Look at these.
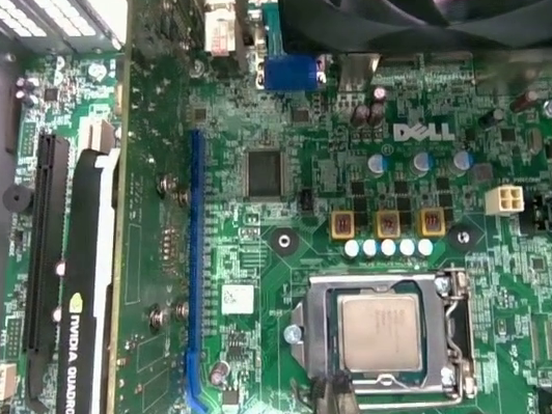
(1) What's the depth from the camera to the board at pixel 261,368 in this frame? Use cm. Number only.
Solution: 16.6
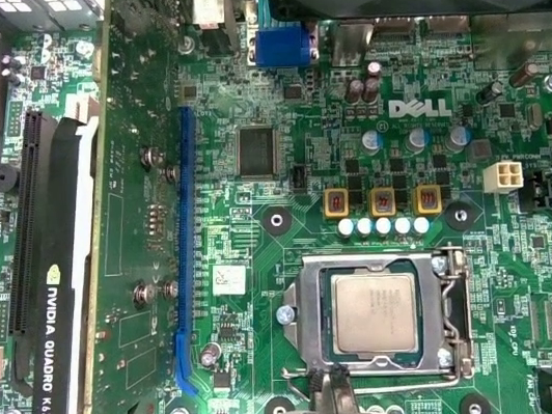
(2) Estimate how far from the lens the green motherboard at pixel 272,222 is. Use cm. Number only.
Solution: 16.8
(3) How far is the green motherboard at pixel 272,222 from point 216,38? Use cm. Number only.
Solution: 7.8
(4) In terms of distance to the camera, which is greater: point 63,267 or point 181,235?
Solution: point 181,235
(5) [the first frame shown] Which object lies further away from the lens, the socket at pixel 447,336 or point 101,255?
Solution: socket at pixel 447,336
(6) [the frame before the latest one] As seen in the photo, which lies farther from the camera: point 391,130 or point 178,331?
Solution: point 391,130
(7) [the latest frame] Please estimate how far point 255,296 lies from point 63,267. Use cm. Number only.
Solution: 8.1
